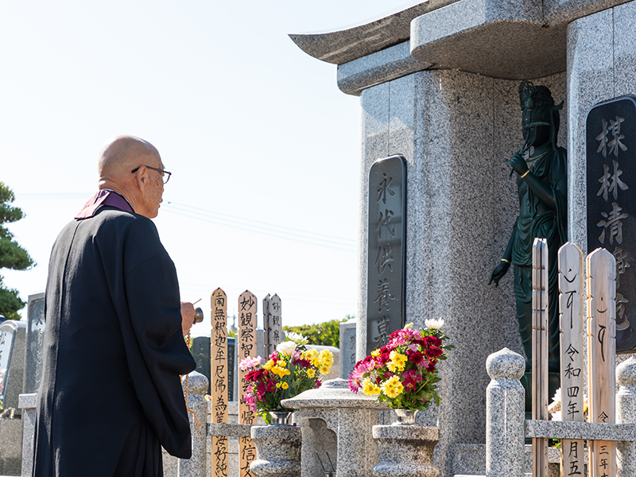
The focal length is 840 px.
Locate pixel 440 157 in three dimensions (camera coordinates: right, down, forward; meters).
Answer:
(1.03, -0.68, 7.07)

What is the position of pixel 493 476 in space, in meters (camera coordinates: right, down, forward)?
(0.93, 1.26, 4.43)

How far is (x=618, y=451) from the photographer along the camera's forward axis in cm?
434

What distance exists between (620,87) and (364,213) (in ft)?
8.47

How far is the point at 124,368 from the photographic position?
2.70 m

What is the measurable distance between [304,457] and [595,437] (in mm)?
2195

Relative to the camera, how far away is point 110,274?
272 cm

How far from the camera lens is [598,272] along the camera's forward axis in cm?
446

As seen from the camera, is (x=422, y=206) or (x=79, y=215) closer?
(x=79, y=215)

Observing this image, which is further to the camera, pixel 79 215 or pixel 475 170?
pixel 475 170

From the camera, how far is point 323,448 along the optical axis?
5863mm

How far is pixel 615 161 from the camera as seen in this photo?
5715 millimetres

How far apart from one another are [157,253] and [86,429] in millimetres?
599

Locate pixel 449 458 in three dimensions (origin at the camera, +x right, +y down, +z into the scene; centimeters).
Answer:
(105, 175, 663)

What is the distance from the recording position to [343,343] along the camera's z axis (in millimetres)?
11117

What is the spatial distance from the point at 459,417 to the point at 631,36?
319 centimetres

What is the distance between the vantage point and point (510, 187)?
7434 mm

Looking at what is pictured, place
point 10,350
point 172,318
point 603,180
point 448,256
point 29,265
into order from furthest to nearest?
point 29,265
point 10,350
point 448,256
point 603,180
point 172,318

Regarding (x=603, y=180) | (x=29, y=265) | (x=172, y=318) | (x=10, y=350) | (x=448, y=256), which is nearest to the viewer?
(x=172, y=318)

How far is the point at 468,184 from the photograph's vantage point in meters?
7.14

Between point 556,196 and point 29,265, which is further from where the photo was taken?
point 29,265

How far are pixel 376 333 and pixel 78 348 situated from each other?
475 cm

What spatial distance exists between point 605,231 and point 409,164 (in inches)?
78.0
